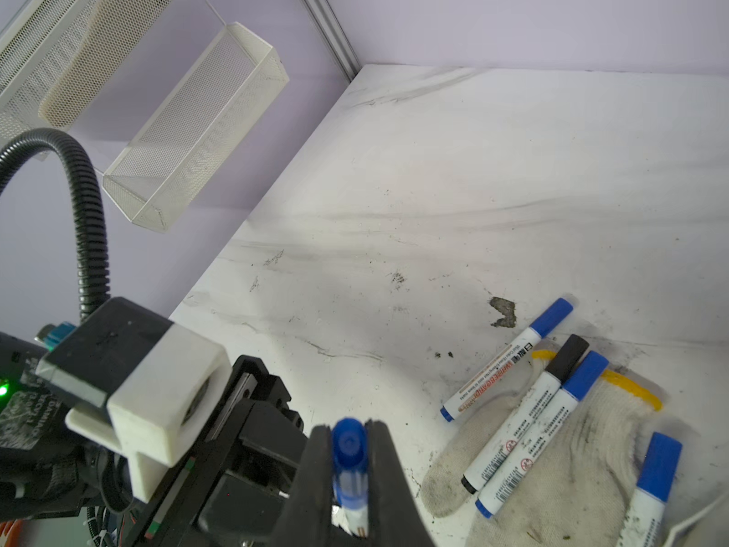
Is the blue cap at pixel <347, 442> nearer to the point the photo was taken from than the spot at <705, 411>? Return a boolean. True
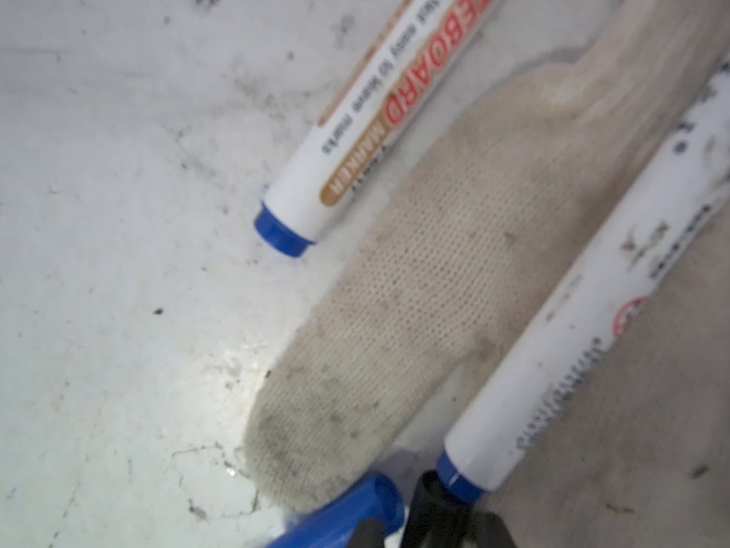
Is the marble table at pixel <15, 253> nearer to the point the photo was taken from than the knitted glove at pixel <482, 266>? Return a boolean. False
